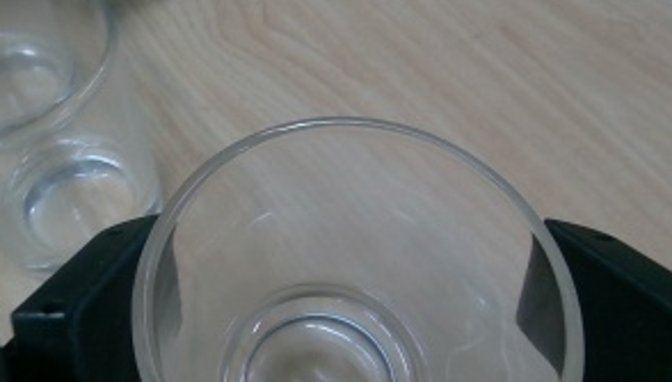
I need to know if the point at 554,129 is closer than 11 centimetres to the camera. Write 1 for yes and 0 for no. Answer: 0
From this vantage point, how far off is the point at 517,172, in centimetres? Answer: 22.6 centimetres
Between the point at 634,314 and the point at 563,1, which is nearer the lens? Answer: the point at 634,314
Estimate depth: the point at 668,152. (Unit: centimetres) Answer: 24.0 centimetres
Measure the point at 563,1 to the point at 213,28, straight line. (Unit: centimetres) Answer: 19.8 centimetres
